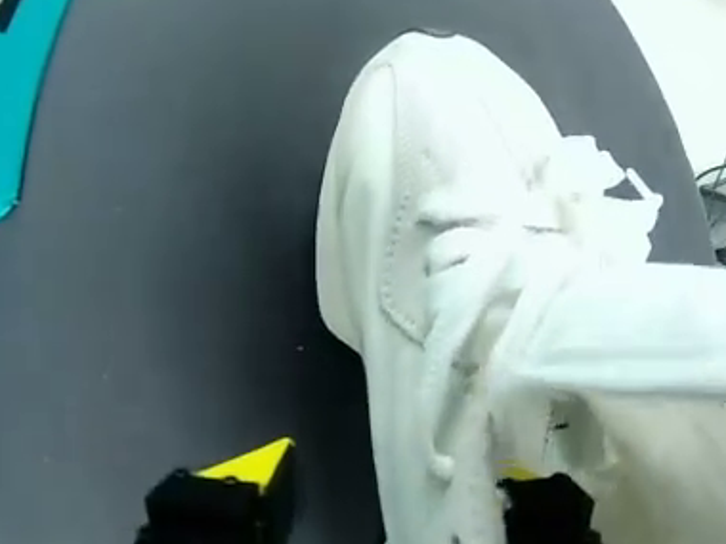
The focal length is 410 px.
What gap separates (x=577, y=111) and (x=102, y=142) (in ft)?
0.846

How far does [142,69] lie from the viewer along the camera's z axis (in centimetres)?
17.9

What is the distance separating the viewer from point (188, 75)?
17.9 centimetres

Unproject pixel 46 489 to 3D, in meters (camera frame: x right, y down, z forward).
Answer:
(-0.167, 0.110, 0.138)

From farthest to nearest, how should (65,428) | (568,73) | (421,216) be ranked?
(568,73)
(65,428)
(421,216)

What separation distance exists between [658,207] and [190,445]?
0.886 feet

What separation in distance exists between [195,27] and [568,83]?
8.50 inches

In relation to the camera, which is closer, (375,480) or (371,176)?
(371,176)

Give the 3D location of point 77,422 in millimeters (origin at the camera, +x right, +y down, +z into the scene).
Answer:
(-138, 69, 147)

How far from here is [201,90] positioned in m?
0.178

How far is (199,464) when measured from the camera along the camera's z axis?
14.9 centimetres

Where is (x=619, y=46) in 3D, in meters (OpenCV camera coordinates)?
(0.179, -0.164, 0.209)

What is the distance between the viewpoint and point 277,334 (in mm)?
161

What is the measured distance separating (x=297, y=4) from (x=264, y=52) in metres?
0.041

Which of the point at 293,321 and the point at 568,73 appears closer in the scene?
the point at 293,321

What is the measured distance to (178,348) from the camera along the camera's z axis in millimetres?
157

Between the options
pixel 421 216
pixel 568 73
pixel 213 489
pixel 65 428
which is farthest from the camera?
pixel 568 73

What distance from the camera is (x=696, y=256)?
0.609 feet

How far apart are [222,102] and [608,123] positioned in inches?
8.35

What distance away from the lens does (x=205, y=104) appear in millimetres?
177

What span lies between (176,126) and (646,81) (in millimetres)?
296

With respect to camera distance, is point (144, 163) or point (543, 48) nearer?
point (144, 163)

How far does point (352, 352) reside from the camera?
0.162 m
